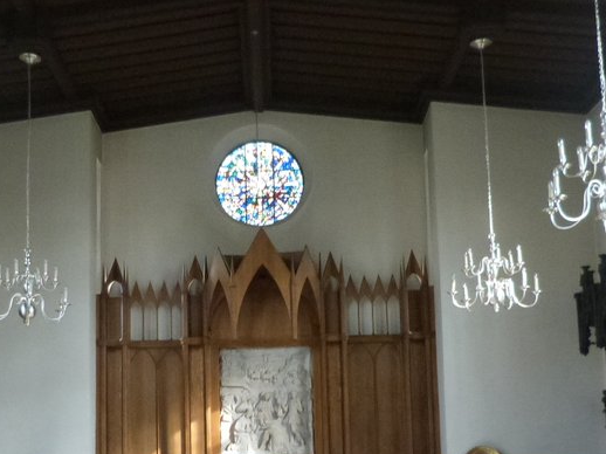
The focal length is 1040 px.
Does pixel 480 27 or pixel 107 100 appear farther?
pixel 107 100

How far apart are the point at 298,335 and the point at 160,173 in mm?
2942

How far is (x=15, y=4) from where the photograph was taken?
34.2 feet

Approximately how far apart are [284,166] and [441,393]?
376 cm

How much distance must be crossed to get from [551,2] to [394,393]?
521cm

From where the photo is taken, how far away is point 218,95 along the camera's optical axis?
1396 cm

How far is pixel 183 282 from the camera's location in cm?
1354

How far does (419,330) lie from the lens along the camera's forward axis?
44.1 feet

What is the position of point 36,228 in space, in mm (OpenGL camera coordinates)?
(-3403, -22, -13151)

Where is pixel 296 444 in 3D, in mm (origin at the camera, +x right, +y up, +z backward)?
(-82, -2778, -13136)

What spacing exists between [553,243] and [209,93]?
484cm

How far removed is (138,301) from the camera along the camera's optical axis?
1353 centimetres

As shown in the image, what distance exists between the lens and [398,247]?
549 inches

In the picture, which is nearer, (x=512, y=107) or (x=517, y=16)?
(x=517, y=16)

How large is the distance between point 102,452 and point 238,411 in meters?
1.80

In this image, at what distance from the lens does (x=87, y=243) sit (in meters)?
13.1

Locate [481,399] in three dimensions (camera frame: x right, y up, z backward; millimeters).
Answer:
(2193, -2133, -12820)

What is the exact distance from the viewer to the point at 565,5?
427 inches

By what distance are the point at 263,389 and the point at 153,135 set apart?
3.82 m

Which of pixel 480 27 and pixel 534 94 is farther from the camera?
pixel 534 94

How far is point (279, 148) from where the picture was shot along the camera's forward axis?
14.4 m
